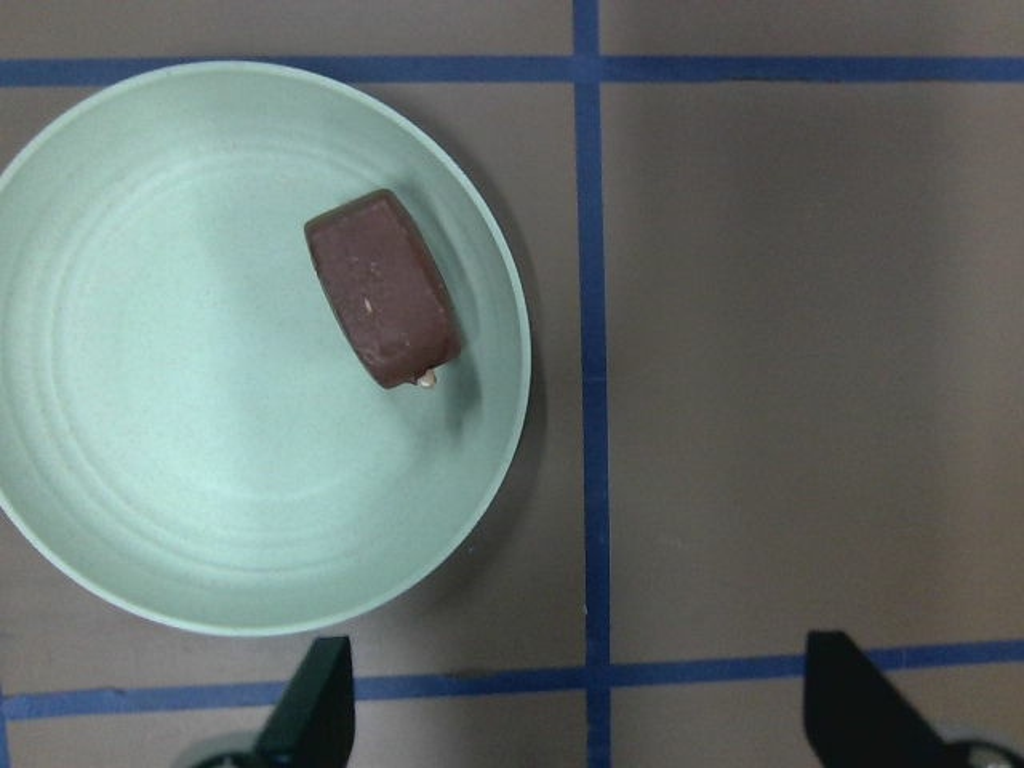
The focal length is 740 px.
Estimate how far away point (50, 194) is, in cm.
25.5
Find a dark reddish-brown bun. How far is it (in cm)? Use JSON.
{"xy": [384, 290], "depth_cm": 23.9}
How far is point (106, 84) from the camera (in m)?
0.270
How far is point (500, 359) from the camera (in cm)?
27.4
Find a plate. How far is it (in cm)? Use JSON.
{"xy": [160, 464], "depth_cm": 28.0}
